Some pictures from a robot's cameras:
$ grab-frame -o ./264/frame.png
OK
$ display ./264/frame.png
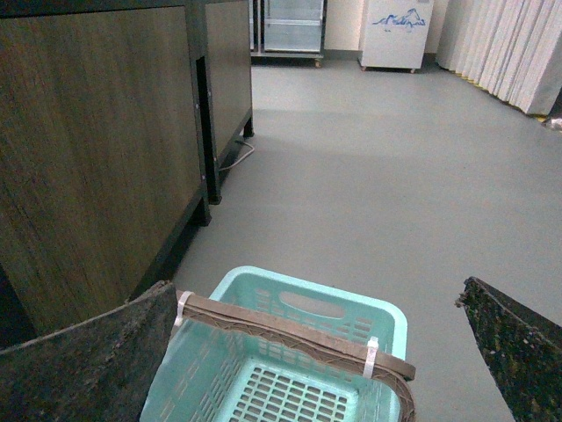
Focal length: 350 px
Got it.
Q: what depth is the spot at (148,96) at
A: ~634 millimeters
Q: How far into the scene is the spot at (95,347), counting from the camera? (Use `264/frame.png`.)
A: ~69 millimeters
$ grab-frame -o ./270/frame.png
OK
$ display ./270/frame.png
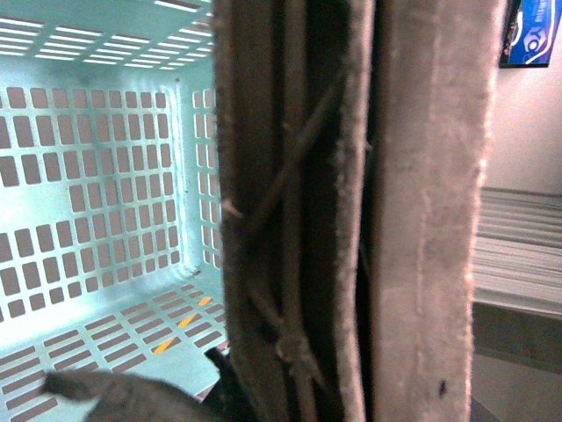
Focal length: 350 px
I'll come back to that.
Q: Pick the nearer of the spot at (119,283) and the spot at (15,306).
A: The spot at (15,306)
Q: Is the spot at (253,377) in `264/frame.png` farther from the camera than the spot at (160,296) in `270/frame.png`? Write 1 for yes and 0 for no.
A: 1
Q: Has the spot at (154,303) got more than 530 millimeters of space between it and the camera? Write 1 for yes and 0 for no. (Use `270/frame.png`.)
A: 0
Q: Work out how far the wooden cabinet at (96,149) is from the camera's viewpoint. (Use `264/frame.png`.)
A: ~475 millimeters
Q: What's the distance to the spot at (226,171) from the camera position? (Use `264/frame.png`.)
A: ~1305 millimeters
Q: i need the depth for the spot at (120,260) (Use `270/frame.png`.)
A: ~322 millimeters
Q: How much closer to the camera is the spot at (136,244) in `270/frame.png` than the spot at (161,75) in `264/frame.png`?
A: 352 millimeters
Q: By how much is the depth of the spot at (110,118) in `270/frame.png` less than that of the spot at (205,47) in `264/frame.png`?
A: 612 millimeters
